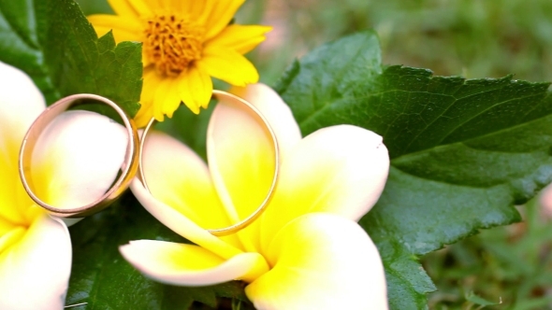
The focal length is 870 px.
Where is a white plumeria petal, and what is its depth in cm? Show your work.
Position in the image: (248, 151)
Opposite edges: (244, 246), (257, 84)
Apparent span = √((257 - 244)² + (246 - 84)²) = 163 px
Real span ≈ 2.5 cm
Depth = focal length × real span / apparent span = 870 × 2.5 / 163 = 13.3 cm
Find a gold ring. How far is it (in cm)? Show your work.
Position in the image: (275, 176)
Opposite edges: (153, 118), (266, 207)
Apparent span = √((266 - 153)² + (207 - 118)²) = 144 px
Real span ≈ 2.0 cm
Depth = focal length × real span / apparent span = 870 × 2.0 / 144 = 12.1 cm
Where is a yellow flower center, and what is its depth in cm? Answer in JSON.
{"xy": [172, 43], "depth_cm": 13.0}
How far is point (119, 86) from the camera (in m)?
0.127
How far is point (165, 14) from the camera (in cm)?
13.2
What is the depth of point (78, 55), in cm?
13.2
